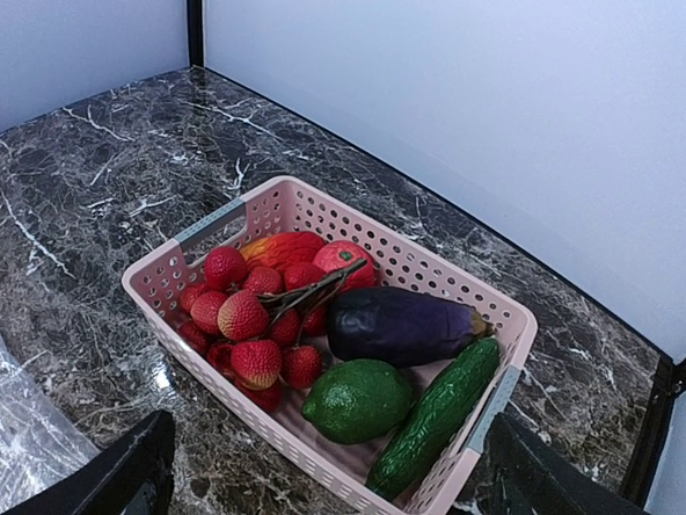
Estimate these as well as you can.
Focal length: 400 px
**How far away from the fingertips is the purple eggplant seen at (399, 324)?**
I'd put it at 22.0 centimeters.

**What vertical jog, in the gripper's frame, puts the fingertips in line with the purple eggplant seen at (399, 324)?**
Move 10.6 centimeters down.

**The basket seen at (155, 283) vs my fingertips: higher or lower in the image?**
The basket seen at (155, 283) is higher in the image.

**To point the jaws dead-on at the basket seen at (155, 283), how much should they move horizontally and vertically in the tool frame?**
Move the gripper 15.2 centimeters left and 8.7 centimeters down.

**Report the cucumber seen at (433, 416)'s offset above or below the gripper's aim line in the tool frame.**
Shift 15.0 centimeters down.

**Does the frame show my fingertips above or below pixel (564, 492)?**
The fingertips appear above pixel (564, 492) in the frame.

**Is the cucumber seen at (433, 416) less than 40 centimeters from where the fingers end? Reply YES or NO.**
YES

